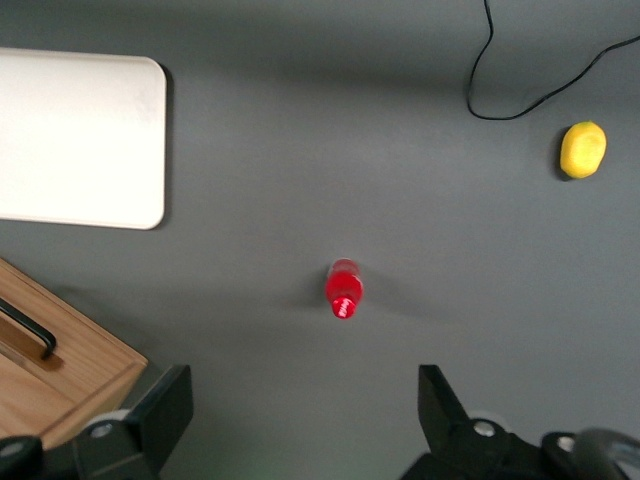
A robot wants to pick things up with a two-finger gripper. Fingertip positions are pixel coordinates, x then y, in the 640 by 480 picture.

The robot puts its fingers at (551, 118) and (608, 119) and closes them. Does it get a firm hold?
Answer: No

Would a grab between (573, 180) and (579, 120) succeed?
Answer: Yes

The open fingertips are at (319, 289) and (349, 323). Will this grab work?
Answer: Yes

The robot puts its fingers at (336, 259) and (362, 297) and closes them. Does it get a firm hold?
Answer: No

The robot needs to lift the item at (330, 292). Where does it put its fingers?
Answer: [[320, 283], [364, 318]]

